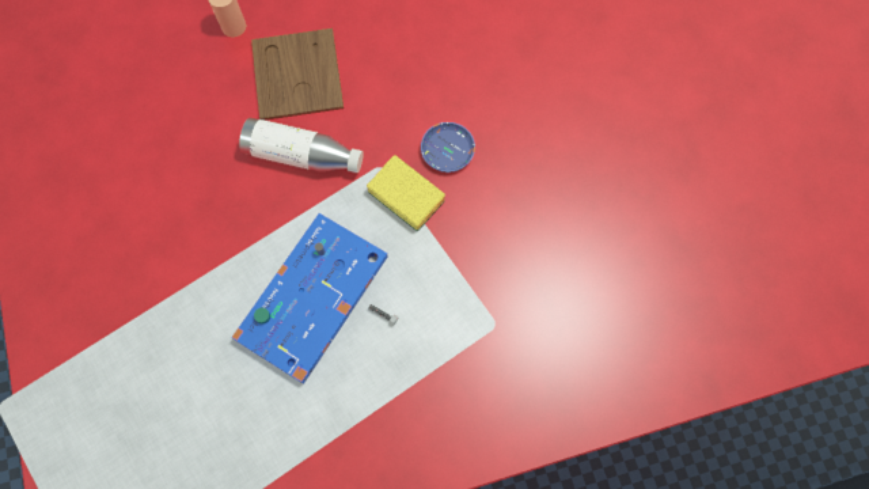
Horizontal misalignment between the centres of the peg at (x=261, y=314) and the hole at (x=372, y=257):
16.0 centimetres
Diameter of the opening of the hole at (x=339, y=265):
1.5 centimetres
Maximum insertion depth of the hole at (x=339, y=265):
0.5 centimetres
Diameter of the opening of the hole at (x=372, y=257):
1.4 centimetres
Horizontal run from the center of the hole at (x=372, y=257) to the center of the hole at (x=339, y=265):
4.5 centimetres
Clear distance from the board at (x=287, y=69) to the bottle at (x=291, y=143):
1.6 centimetres
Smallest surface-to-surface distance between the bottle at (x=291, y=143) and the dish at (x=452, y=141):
8.0 centimetres
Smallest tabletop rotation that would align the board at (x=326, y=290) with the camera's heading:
32 deg
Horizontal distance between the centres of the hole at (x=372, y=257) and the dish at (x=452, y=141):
19.0 centimetres
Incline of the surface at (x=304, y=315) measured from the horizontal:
0 deg
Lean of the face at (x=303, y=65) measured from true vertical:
90 deg
